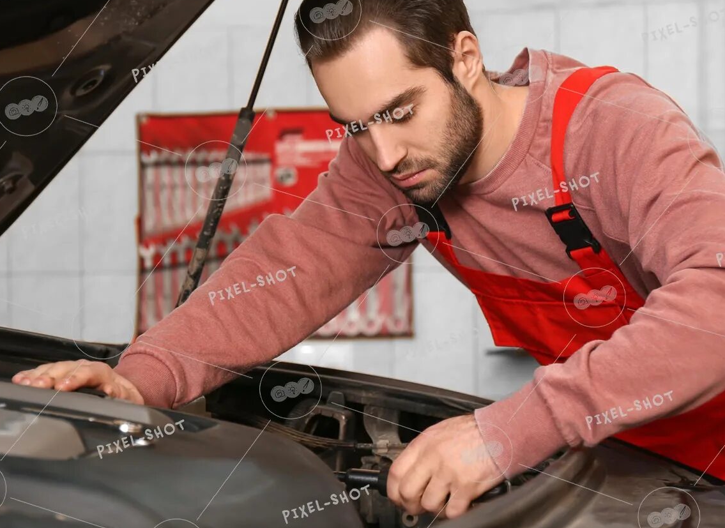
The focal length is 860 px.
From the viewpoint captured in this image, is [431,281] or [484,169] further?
[431,281]

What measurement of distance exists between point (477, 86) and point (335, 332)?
6.80 feet

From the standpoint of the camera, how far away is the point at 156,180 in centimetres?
298

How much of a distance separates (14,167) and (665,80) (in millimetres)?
2489

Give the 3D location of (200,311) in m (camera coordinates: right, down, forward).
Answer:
(-0.20, 0.06, 1.08)

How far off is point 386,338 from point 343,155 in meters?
1.86

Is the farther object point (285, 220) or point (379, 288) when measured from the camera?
point (379, 288)

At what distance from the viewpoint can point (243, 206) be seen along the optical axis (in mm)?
3035

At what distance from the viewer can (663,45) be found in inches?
116

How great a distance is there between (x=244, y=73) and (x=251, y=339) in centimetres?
206

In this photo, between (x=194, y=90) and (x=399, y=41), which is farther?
(x=194, y=90)

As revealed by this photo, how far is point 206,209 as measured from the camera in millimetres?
3084

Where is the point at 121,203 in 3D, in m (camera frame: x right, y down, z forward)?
(-0.84, -0.21, 2.97)

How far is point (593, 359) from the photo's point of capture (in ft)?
2.44

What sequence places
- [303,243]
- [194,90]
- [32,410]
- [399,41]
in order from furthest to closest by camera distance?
[194,90]
[303,243]
[399,41]
[32,410]

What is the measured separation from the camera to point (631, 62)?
2960 millimetres

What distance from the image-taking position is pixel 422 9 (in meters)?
1.00

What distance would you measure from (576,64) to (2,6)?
2.23ft

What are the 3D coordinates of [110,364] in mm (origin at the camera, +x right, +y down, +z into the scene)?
(-320, 128, 1077)

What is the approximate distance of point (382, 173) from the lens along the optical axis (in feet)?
3.50

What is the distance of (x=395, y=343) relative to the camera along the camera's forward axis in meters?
3.04

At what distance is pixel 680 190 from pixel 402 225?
47 centimetres

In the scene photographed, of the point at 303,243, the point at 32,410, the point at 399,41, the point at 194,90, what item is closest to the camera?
the point at 32,410
